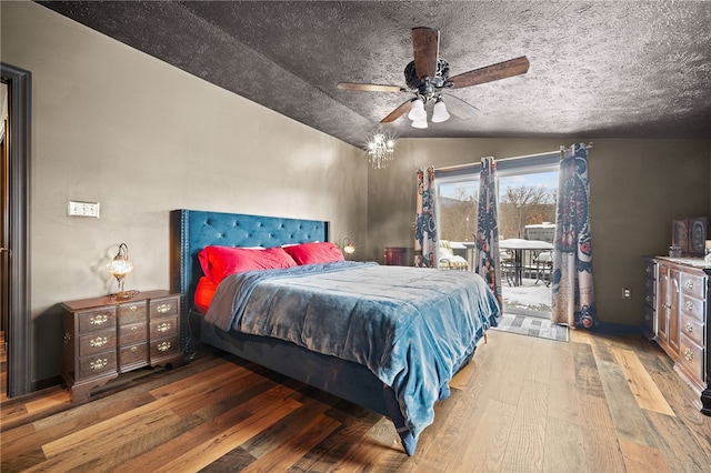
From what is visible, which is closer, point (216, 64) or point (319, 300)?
point (319, 300)

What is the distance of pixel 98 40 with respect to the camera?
8.14 ft

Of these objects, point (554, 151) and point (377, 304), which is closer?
point (377, 304)

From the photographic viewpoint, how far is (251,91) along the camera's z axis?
341 cm

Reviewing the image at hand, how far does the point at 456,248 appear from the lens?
5148 millimetres

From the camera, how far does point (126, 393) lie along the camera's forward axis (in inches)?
87.0

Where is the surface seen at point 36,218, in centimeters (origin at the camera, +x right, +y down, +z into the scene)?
(-227, -13, 221)

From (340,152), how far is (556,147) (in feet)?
9.99

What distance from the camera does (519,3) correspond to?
1.83 metres

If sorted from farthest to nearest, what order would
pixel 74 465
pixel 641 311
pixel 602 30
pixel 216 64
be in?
pixel 641 311
pixel 216 64
pixel 602 30
pixel 74 465

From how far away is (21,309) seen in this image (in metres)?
2.16

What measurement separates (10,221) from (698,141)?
6.23 m

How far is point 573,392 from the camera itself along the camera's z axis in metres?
2.25

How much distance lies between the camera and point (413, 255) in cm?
520

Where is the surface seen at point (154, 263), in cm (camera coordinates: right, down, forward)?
(-185, 25, 287)

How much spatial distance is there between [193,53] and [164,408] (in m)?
2.80

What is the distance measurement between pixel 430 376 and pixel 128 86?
3254 millimetres

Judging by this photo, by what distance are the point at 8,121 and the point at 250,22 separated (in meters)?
1.81

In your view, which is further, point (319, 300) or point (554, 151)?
point (554, 151)

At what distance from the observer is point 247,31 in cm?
233

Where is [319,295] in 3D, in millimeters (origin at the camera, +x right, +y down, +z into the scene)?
(-237, 389, 2039)

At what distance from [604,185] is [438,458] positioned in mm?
3816

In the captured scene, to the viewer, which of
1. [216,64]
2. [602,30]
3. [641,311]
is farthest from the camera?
[641,311]
